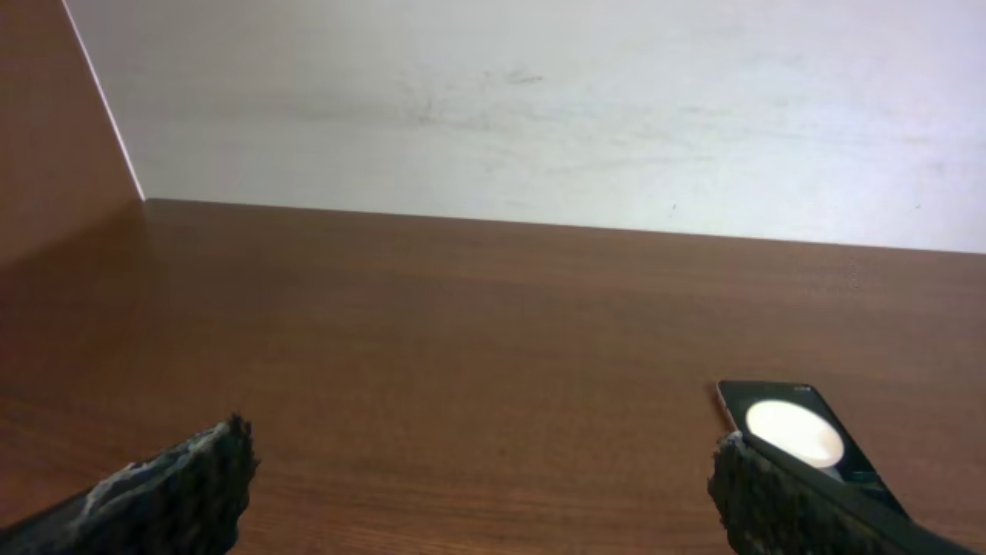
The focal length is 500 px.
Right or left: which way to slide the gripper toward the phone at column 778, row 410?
right
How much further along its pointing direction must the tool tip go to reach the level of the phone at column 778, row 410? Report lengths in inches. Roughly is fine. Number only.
8
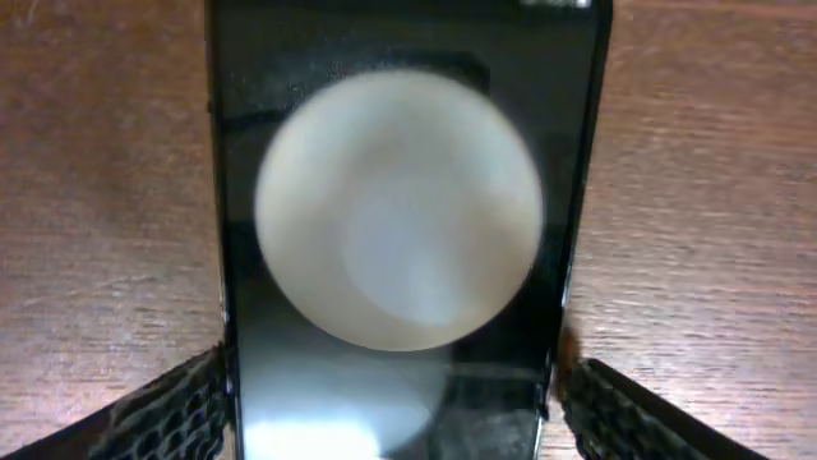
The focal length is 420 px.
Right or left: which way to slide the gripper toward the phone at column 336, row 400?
left
